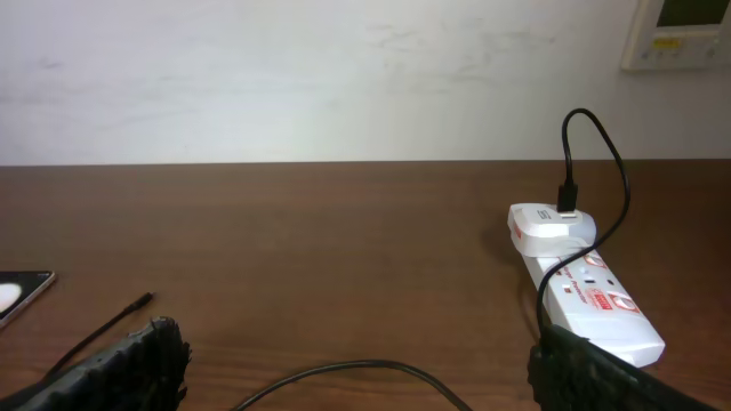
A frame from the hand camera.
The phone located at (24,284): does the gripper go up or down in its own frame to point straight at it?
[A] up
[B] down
[B] down

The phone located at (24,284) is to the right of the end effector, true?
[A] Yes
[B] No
[B] No

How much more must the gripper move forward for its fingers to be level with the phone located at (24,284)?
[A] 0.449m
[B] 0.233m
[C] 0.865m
[B] 0.233m

